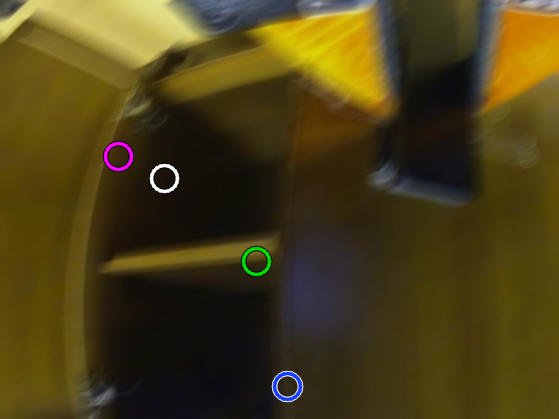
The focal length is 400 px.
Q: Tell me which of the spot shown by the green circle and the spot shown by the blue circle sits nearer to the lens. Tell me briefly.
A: Closer: the spot shown by the blue circle
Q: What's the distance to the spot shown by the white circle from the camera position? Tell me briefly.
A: Somewhere near 52.5 centimeters.
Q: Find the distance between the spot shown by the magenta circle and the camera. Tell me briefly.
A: 43.6 centimeters, roughly.
